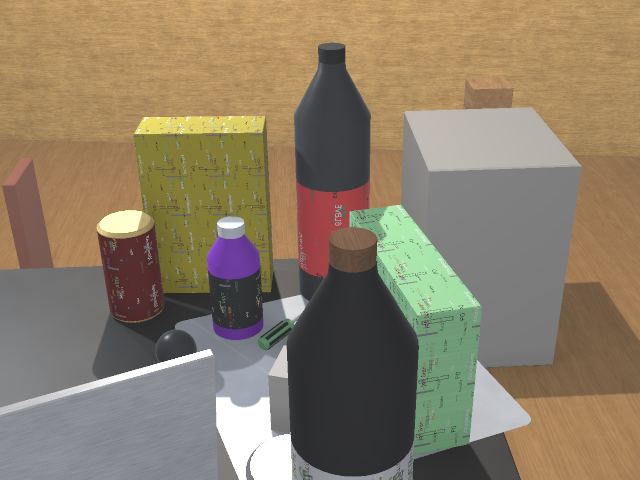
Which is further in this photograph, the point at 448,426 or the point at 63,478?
the point at 448,426

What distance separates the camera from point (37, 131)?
4.09m

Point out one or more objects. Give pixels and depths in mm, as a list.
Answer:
- screwdriver (276, 333): 938 mm
- bottle (235, 282): 916 mm

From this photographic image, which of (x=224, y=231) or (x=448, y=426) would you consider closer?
(x=448, y=426)

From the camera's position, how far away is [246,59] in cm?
380.1

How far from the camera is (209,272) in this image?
92.8 cm

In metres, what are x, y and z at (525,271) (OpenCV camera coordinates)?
(0.568, 0.087, 2.272)

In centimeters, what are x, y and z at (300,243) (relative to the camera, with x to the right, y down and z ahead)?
(-2.4, 0.4, 100.0)

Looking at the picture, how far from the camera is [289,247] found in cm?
309.4

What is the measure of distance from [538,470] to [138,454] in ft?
5.47

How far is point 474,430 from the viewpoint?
81.1 centimetres

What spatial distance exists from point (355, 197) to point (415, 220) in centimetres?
143.9

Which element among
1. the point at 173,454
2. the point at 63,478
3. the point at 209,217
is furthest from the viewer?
the point at 209,217

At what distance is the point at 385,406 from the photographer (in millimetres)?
524

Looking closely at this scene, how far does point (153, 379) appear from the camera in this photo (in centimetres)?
55.2

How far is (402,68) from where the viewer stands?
374.0 centimetres

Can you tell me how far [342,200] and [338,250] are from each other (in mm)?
447

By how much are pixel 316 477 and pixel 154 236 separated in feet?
1.56
